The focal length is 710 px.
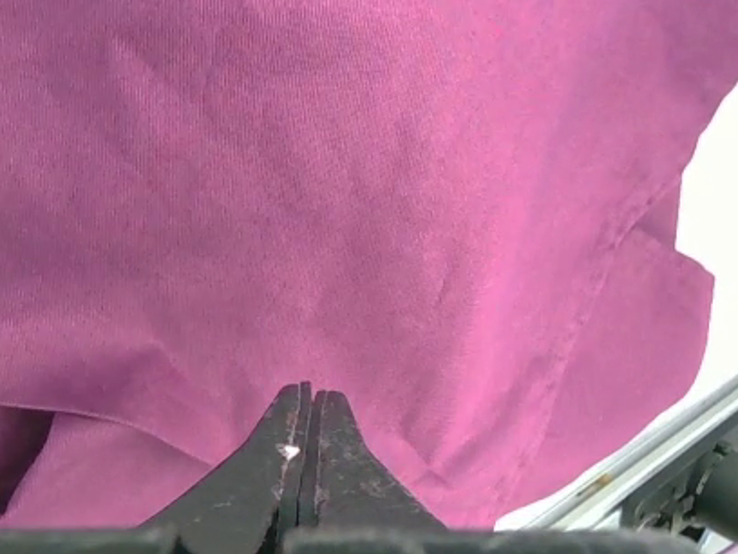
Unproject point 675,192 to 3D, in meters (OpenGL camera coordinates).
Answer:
(0.127, 0.035, -0.301)

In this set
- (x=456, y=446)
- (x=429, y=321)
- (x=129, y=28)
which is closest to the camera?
(x=129, y=28)

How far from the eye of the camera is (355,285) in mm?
208

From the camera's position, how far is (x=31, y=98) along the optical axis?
0.526ft

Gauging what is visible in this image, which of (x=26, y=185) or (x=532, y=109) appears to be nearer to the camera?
(x=26, y=185)

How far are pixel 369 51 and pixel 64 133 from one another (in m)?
0.07

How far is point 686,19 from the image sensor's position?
0.757 ft

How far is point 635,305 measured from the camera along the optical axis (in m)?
0.29

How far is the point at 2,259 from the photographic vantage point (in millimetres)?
174

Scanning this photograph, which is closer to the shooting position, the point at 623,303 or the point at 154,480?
the point at 154,480

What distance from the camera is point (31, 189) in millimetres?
168

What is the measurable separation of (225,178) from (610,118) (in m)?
0.13

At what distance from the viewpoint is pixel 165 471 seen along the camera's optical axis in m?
0.22

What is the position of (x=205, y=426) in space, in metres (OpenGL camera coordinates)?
(-0.049, -0.045, -0.208)

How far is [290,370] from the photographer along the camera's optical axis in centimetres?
21.0

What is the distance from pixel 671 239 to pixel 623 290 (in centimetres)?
3.6

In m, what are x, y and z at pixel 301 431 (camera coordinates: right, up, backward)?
(-0.011, -0.025, -0.111)

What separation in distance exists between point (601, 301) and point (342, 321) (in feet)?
0.41

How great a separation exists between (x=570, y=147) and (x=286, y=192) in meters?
0.09

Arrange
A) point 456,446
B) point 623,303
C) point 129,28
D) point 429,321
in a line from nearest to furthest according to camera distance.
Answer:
point 129,28, point 429,321, point 456,446, point 623,303

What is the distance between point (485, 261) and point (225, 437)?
94 millimetres

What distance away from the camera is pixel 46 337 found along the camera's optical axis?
0.611 feet

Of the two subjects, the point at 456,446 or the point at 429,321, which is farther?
the point at 456,446
